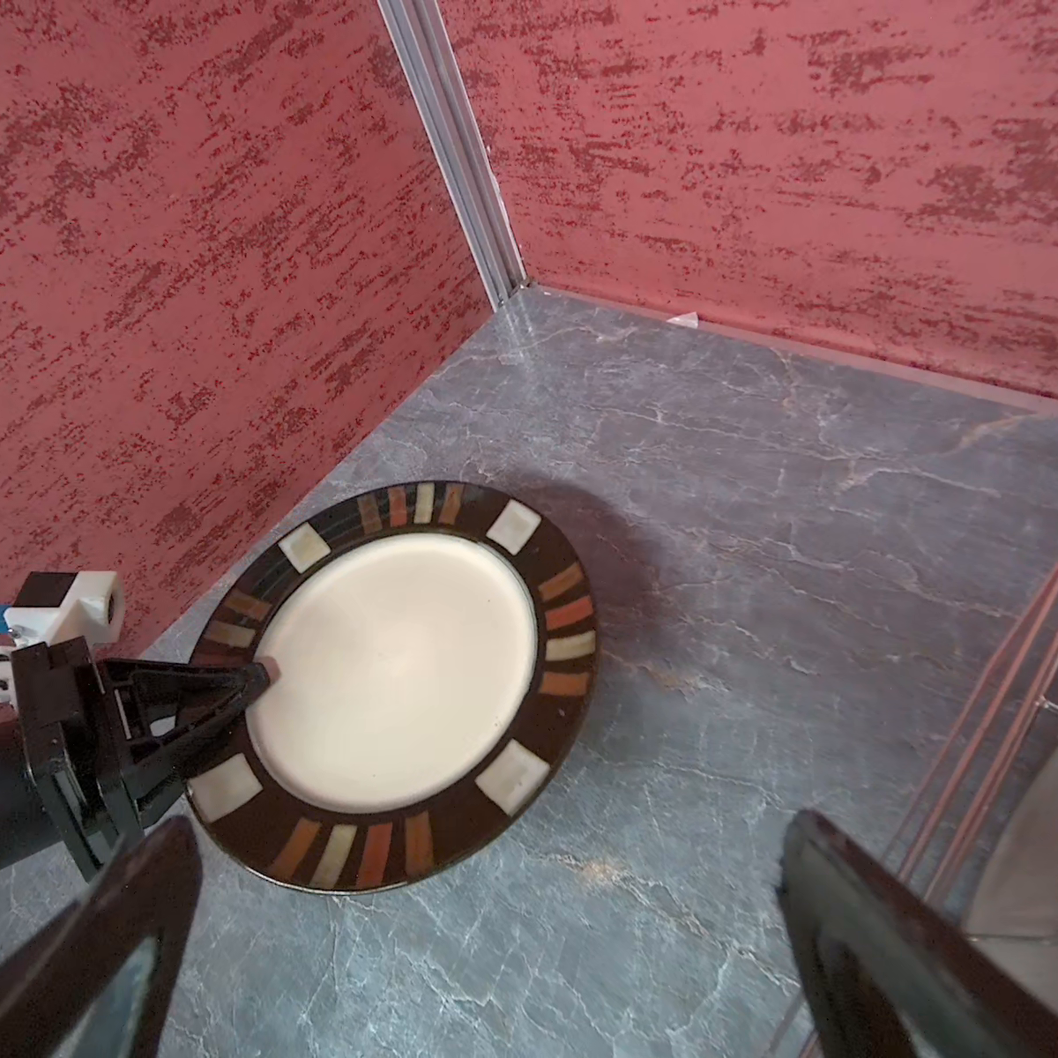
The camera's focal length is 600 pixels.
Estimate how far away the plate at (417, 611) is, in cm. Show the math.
True span ≈ 22.0 cm
Opposite edges: (388, 887), (399, 484)
Span in pixels = sqrt((399 - 388)^2 + (887 - 484)^2) = 403 px
Depth = focal length * true span / span in pixels = 600 * 22.0 / 403 = 32.8 cm
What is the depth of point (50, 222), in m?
0.412
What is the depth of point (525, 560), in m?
0.338
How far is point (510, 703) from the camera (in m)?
0.288
